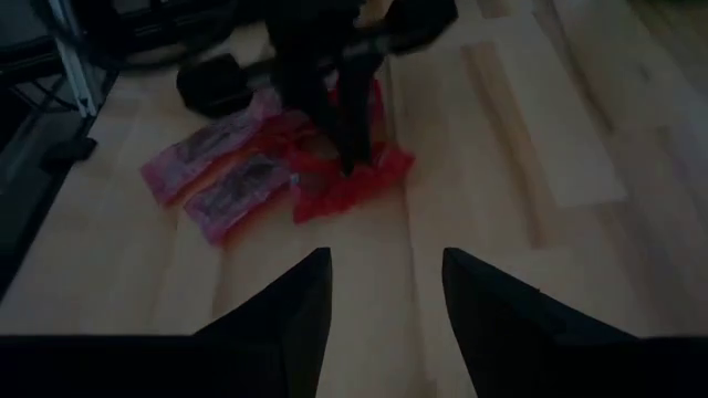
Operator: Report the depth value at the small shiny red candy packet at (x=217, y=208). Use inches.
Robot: Somewhere near 11.0 in.
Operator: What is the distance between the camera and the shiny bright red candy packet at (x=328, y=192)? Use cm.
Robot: Its depth is about 26.5 cm.
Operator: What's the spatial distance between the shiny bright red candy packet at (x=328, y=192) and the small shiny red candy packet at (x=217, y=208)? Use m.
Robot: ~0.089 m
